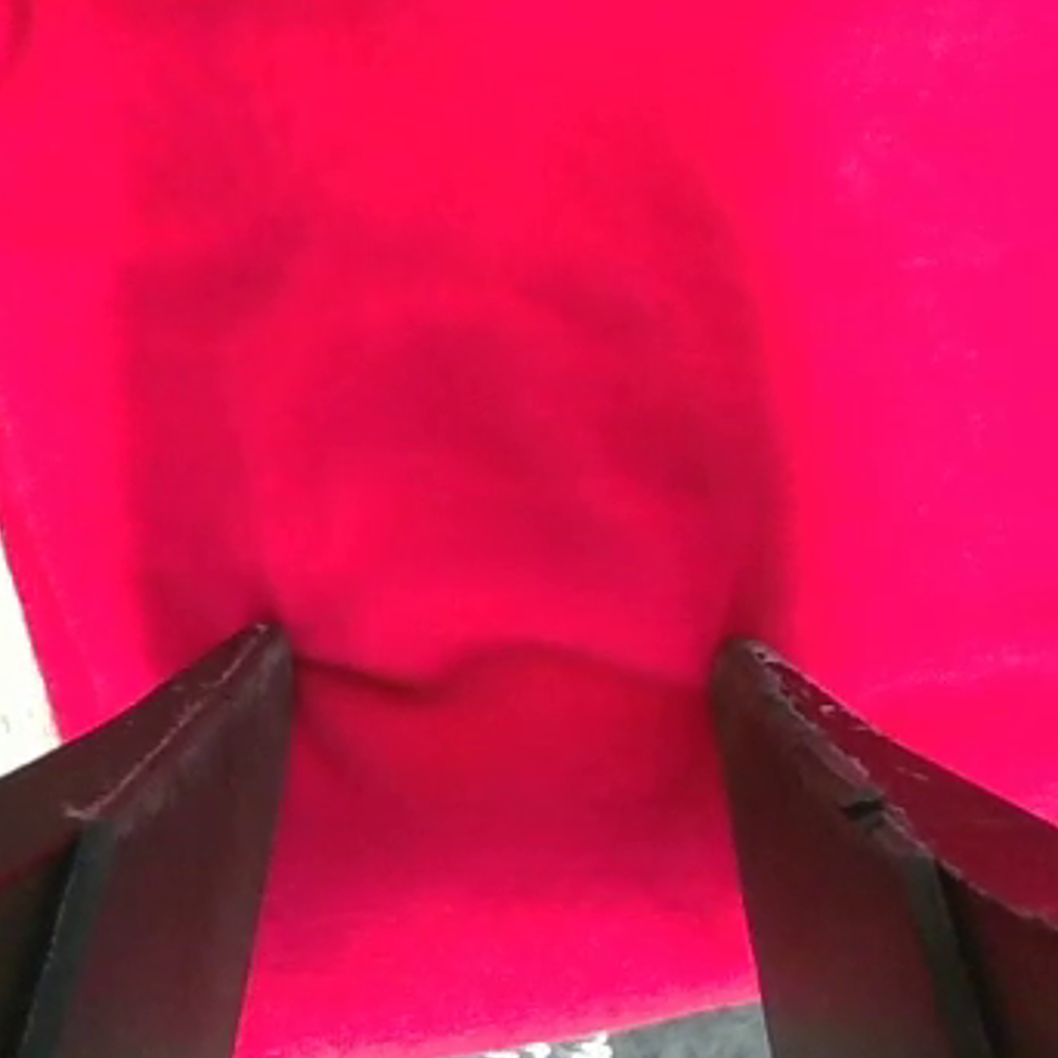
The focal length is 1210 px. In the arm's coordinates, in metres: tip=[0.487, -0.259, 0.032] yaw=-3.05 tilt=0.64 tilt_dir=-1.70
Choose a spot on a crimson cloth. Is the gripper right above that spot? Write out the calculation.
Crimson cloth: pixel (530, 227)
Spot straight below the gripper: (502, 665)
Offset right in the image ~ 0.002 m
Offset up in the image ~ 0.053 m
Image right, in the arm's axes = (cos(yaw), sin(yaw)) = (cos(-3.05), sin(-3.05)) = (-0.996, -0.091)
Image up, in the arm's axes = (-sin(yaw), cos(yaw)) = (0.091, -0.996)
Move = offset right * image right + offset up * image up = 0.002 * (-0.996, -0.091) + 0.053 * (0.091, -0.996) = (0.003, -0.053) m
New position = tip + move = (0.487, -0.259) + (0.003, -0.053) = (0.490, -0.312) m
Length of the move = sqrt(0.003**2 + (-0.053)**2) = 0.053 m
Lined up (within 0.02 m)? 0.053 >= 0.02, so no
